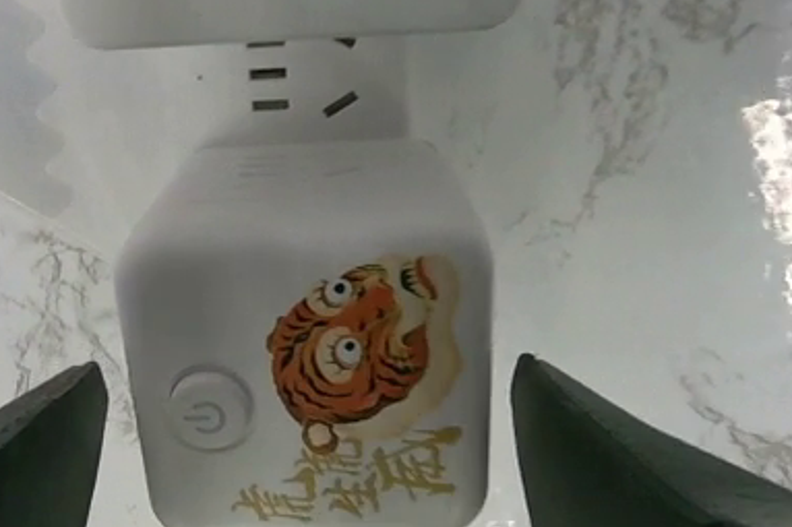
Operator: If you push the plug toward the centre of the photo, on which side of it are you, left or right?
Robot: left
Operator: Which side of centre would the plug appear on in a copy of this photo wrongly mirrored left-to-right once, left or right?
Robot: right
